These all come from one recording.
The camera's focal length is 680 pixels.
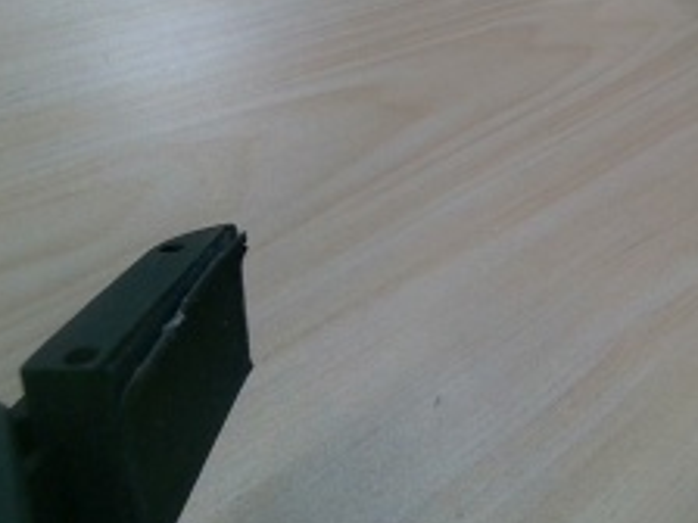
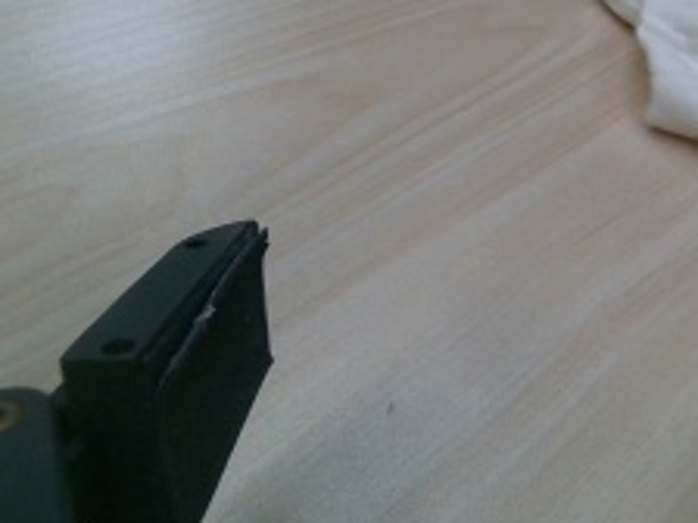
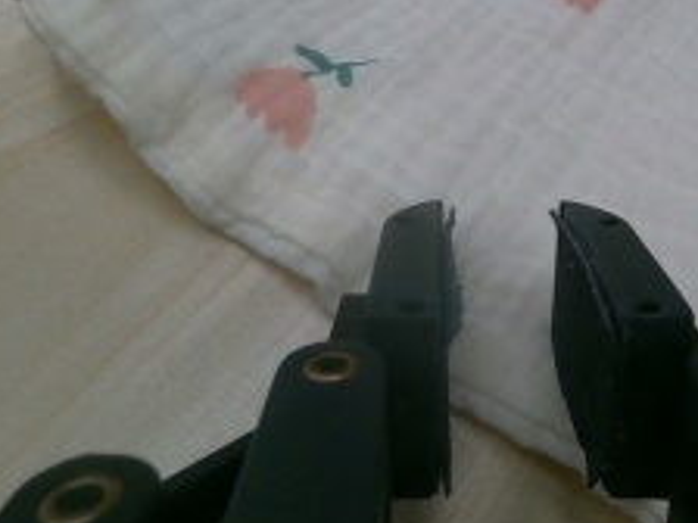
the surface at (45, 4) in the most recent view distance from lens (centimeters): 11.0
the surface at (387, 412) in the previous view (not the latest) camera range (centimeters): 14.8
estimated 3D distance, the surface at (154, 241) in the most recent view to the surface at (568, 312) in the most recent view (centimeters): 7.0
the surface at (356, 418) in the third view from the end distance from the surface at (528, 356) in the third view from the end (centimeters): 4.5
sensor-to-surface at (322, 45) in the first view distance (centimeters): 22.8
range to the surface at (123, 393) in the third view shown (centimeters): 10.8
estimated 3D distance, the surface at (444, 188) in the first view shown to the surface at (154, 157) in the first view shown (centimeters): 8.0
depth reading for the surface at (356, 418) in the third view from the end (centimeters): 15.1
